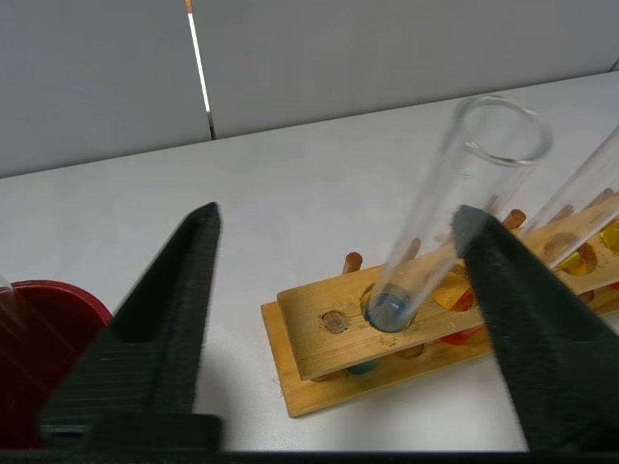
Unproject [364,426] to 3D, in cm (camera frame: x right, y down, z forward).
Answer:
(3.0, 10.6, 22.7)

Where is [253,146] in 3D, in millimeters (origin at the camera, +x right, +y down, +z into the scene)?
(-46, -70, 339)

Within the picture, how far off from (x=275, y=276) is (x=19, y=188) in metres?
0.204

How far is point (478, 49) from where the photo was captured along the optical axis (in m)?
0.350

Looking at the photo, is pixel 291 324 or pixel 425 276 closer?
pixel 425 276

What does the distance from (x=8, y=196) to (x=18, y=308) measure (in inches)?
7.04

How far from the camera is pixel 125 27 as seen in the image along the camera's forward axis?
25.0 centimetres

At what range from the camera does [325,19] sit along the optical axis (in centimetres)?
28.6

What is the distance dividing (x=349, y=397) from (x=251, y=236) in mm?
125

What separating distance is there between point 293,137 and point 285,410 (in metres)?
0.213

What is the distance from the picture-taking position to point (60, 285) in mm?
163

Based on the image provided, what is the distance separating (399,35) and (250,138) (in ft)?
0.461

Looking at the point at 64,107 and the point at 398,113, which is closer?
the point at 64,107

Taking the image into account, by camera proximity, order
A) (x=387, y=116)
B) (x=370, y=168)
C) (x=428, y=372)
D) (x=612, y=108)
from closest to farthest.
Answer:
(x=428, y=372), (x=370, y=168), (x=387, y=116), (x=612, y=108)

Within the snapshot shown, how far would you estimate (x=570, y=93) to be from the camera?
1.314 feet

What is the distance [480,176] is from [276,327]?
0.175m

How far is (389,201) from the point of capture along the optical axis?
314 mm

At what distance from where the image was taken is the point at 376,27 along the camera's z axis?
30.3 cm

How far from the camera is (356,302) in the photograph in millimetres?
170

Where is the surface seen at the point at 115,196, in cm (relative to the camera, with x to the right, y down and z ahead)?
(-14.3, -2.6, 30.3)

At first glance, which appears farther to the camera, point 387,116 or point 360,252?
point 387,116

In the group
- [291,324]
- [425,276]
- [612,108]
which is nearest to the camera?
[425,276]

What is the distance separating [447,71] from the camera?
36.0 cm
